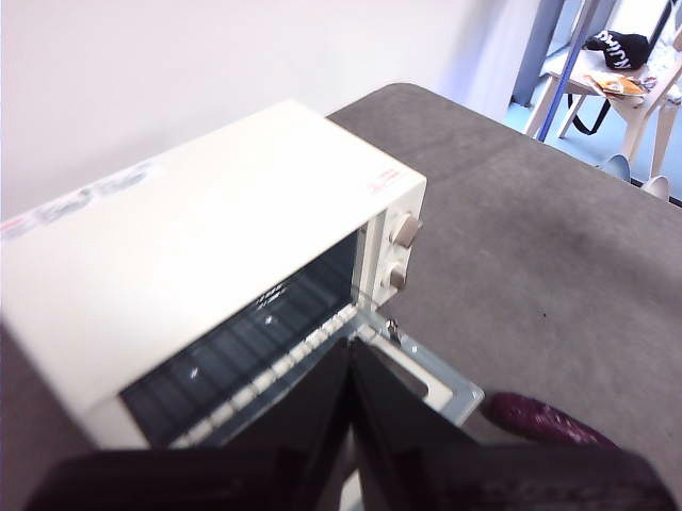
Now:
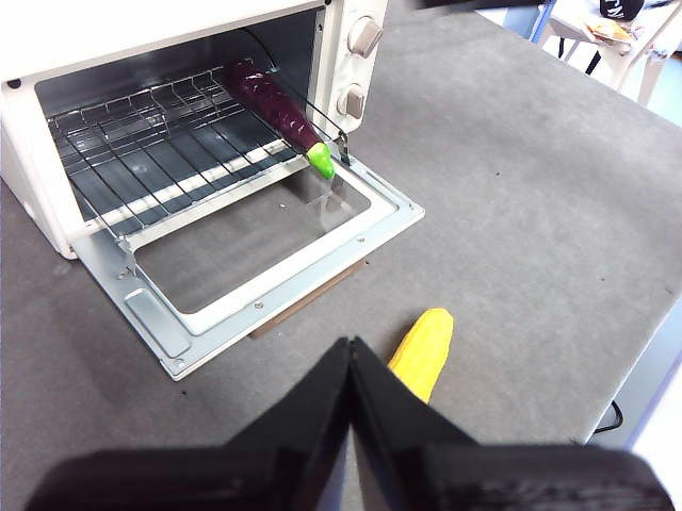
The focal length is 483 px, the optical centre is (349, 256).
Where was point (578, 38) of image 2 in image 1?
[585, 93]
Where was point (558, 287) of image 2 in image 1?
hidden
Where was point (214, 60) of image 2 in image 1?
hidden
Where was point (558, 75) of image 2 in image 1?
[587, 182]
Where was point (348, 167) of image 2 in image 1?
[399, 346]
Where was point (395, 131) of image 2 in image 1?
[435, 277]
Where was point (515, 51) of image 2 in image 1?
[538, 160]
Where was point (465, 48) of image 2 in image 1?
[488, 165]
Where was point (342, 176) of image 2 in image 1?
[393, 356]
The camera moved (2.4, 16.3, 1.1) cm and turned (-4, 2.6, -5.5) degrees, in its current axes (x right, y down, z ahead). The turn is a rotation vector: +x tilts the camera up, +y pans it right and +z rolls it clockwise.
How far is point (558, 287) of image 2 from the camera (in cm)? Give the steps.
Same point in image 1: hidden, so can't triangulate
Depth ≈ 52.6 cm
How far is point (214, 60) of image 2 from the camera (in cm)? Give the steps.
Same point in image 1: hidden, so can't triangulate
Depth ≈ 59.7 cm
